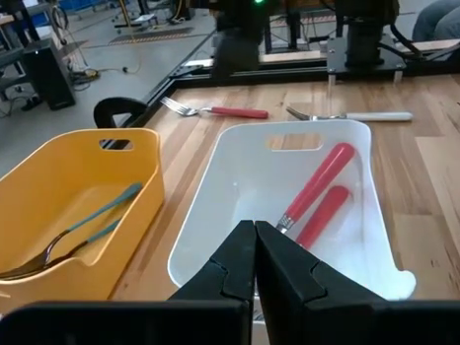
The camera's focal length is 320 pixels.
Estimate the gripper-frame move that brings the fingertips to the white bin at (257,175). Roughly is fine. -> Right by 2 cm; down by 6 cm; forward by 23 cm.
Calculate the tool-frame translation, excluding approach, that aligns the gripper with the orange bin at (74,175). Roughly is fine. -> Left by 20 cm; down by 7 cm.
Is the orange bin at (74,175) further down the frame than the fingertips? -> No.
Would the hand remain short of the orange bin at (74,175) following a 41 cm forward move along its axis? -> No.
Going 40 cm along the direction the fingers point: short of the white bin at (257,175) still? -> No.
